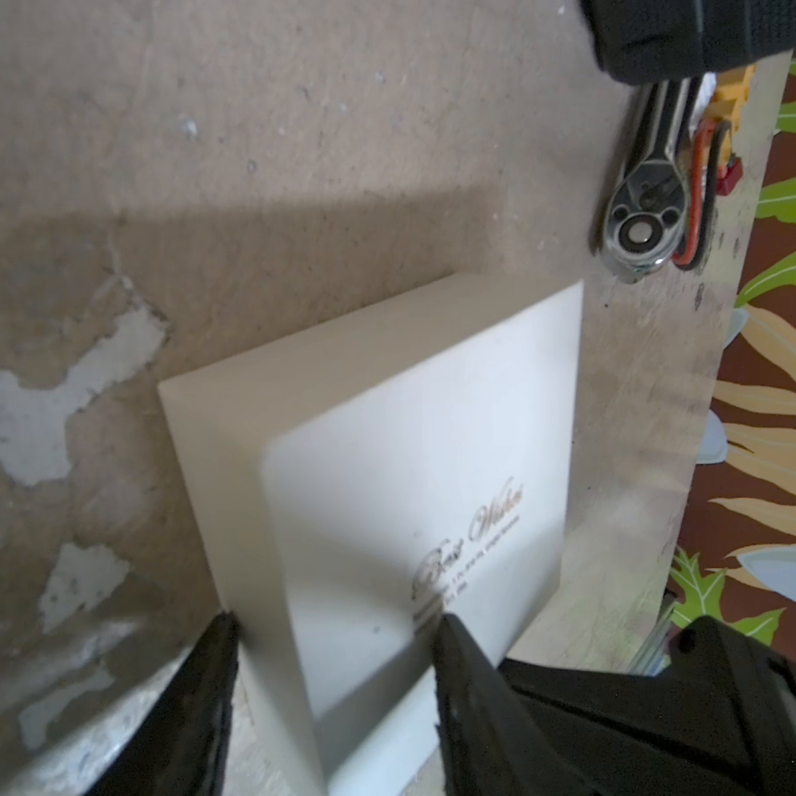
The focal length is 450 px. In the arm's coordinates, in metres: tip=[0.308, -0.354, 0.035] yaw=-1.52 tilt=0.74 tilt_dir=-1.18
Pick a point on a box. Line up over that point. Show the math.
Box: at (373, 443)
Going straight down, the gripper lands at: (340, 643)
Offset right in the picture ≈ -0.006 m, ignoring height (the point only appears right of the landing spot because of the viewpoint)
Offset up in the picture ≈ 0.047 m
Picture right, in the arm's axes = (cos(yaw), sin(yaw)) = (cos(-1.52), sin(-1.52)) = (0.051, -0.999)
Picture up, in the arm's axes = (-sin(yaw), cos(yaw)) = (0.999, 0.051)
Move = offset right × picture right + offset up × picture up = -0.006 × (0.051, -0.999) + 0.047 × (0.999, 0.051) = (0.047, 0.008) m
New position = tip + move = (0.308, -0.354) + (0.047, 0.008) = (0.355, -0.346) m
Distance to move = √(0.047² + 0.008²) = 0.048 m
Lined up before the move (within 0.02 m)? 0.048 ≥ 0.02, so no
